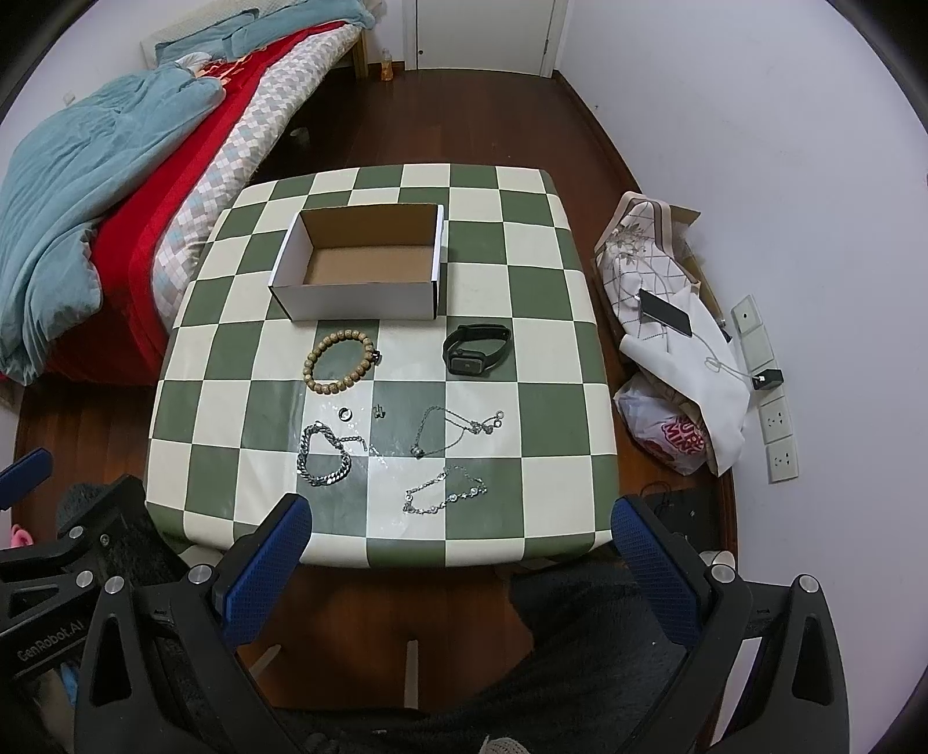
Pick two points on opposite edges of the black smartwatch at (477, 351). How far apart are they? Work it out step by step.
True size ≈ 5.8 cm
Endpoints: (477, 323), (477, 376)
Size in the image = 376 − 323 = 53 px
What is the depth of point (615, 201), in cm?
115.6
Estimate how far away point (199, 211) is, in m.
0.46
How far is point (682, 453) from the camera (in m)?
0.69
